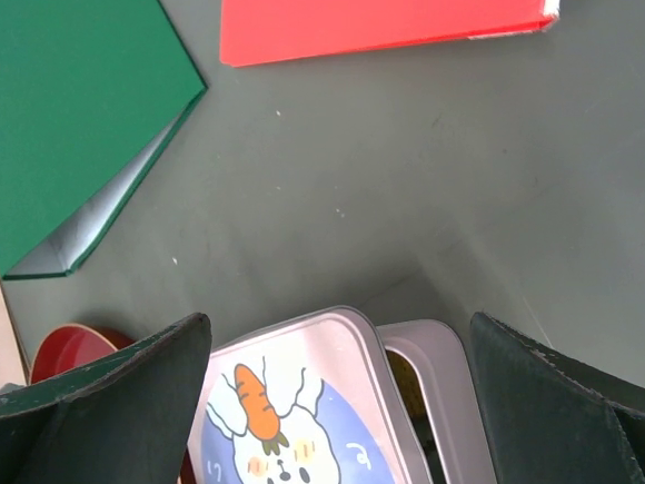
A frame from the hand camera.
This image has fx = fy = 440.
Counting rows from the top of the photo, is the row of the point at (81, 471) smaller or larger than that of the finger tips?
larger
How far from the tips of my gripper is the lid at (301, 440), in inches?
4.8 in
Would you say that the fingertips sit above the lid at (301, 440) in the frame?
yes
